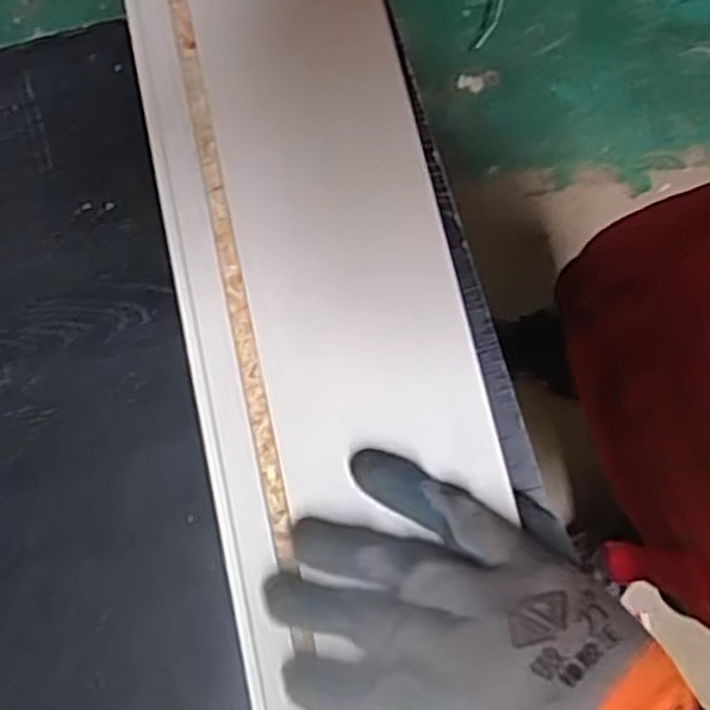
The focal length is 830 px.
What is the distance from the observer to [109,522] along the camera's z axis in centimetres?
43.1

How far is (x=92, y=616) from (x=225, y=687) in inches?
2.93

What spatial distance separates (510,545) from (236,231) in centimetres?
19.7

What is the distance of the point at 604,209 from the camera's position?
1271 mm

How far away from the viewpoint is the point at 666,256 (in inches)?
20.23

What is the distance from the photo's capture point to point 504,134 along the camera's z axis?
1278mm

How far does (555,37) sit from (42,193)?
3.571 feet

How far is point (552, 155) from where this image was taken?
1280 millimetres

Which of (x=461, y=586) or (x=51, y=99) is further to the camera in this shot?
(x=51, y=99)

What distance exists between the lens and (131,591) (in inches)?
17.01

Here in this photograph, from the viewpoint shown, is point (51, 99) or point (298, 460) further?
point (51, 99)

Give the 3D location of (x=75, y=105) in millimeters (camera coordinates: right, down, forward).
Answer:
(-160, -143, 457)

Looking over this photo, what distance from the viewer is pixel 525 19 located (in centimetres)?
130.6

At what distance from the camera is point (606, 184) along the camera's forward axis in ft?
4.182

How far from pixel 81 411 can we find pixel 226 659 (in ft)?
0.469

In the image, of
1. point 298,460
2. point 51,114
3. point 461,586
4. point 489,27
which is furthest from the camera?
point 489,27

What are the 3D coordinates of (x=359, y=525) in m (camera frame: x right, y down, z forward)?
(0.002, 0.075, 0.393)

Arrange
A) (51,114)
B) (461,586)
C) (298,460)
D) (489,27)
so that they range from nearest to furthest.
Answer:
(461,586)
(298,460)
(51,114)
(489,27)

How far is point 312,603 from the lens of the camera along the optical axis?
38.7 centimetres

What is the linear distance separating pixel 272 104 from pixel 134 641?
28.1 cm

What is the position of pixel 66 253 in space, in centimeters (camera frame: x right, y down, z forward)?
(-15.8, -5.7, 44.8)

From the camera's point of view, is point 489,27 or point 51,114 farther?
point 489,27

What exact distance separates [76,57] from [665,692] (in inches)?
16.74
